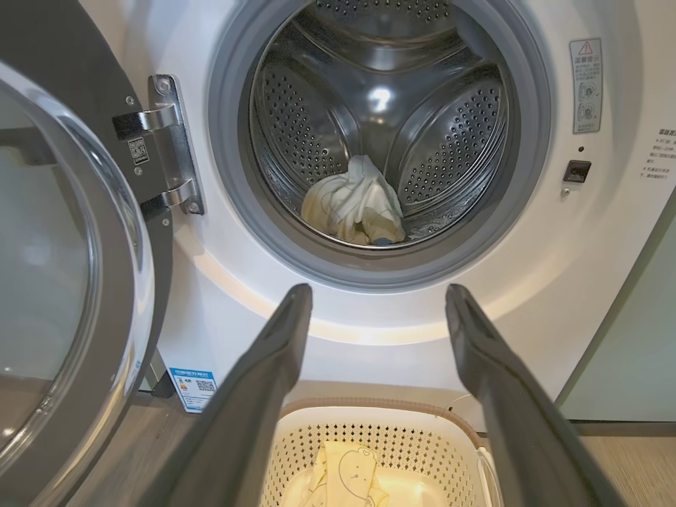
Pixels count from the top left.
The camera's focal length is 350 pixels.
### the spot at x=457, y=237 vs the spot at x=509, y=39, which is further away
Use a full sentence.
Ranking the spot at x=457, y=237 and the spot at x=509, y=39 by depth, the farther comes out as the spot at x=457, y=237.

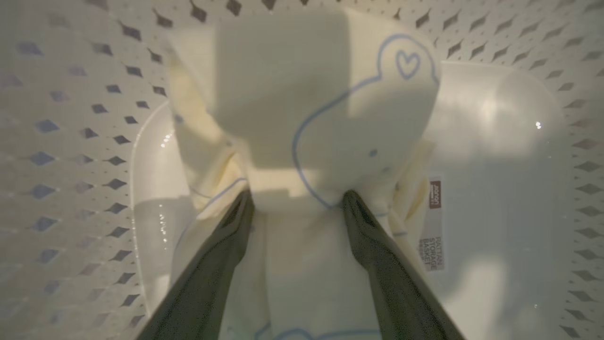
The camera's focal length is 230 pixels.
### the spot at x=521, y=293 vs the spot at x=163, y=264, which is further away
Use a full sentence.
Ranking the spot at x=521, y=293 and the spot at x=163, y=264 by depth, the farther comes out as the spot at x=521, y=293.

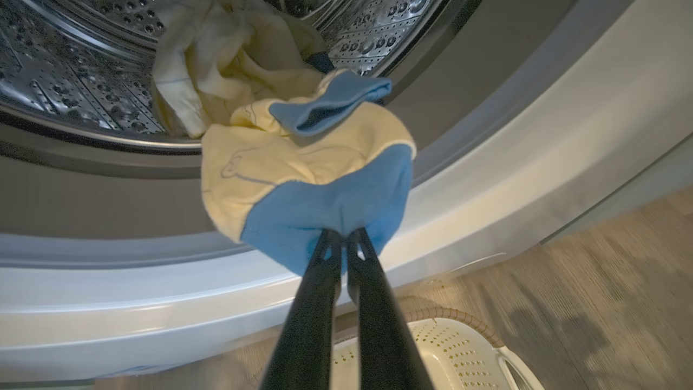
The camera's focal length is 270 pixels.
### the spot at x=597, y=182 vs the spot at x=414, y=83, which is further away
Use a full sentence.
Ranking the spot at x=597, y=182 and the spot at x=414, y=83 by depth, the farther comes out as the spot at x=597, y=182.

